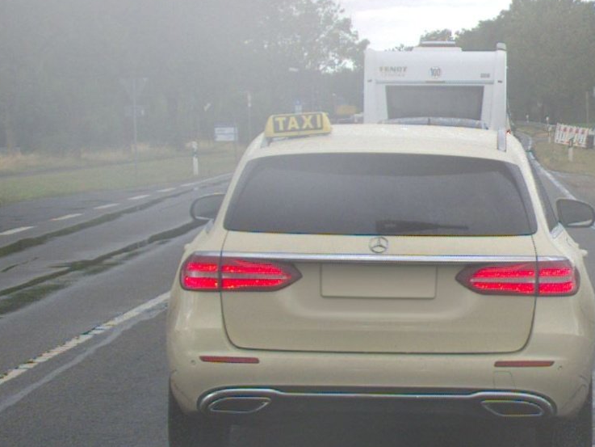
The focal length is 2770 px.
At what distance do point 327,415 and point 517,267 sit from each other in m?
0.95

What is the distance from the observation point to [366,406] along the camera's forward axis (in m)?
10.7

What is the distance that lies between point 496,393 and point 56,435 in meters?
3.19

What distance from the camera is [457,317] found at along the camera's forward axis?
10893 mm

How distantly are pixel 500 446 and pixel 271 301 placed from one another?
1.06 meters

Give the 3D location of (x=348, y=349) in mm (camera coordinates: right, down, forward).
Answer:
(199, 493, 10915)

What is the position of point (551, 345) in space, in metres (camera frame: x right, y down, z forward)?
(1.00, 0.48, 10.90)

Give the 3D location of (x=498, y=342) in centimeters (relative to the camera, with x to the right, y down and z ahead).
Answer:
(79, 47, 1090)

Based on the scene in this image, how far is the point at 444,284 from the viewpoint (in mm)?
10935

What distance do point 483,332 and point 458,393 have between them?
0.26 m

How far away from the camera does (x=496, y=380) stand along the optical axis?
10.9 meters

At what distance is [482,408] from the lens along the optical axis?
10.9 m

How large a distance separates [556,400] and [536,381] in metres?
0.16

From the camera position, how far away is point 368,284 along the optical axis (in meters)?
10.9

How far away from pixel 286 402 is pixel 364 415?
310 mm

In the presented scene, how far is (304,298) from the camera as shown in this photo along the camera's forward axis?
1096cm

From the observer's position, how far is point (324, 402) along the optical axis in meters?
10.9

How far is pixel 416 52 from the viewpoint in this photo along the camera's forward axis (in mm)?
43536
